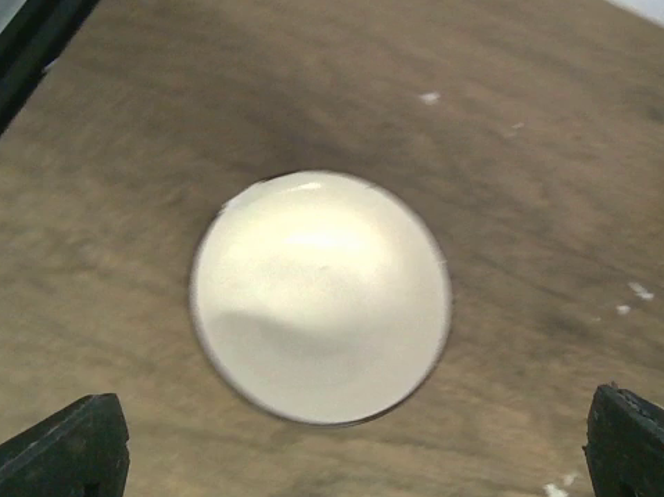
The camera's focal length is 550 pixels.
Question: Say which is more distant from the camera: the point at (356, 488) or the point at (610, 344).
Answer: Of the point at (356, 488) and the point at (610, 344), the more remote from the camera is the point at (610, 344).

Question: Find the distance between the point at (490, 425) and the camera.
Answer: In camera coordinates, the point at (490, 425) has a depth of 11.6 in.

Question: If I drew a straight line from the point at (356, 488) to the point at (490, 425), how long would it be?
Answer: Straight-line distance, the point at (356, 488) to the point at (490, 425): 3.1 in.

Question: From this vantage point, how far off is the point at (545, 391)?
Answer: The camera sees the point at (545, 391) at a depth of 12.0 in.

